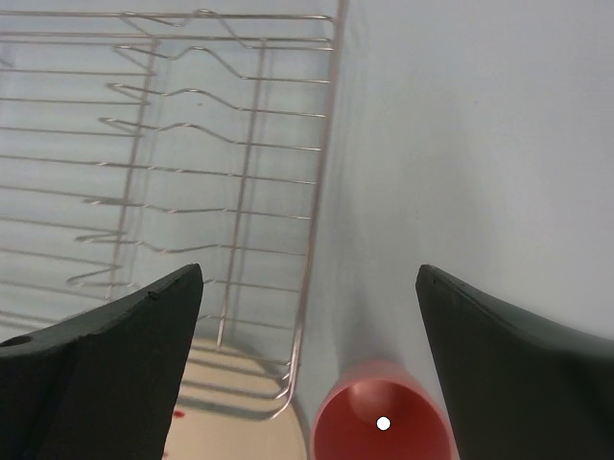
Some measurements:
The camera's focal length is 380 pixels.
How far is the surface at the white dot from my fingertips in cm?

20.8 centimeters

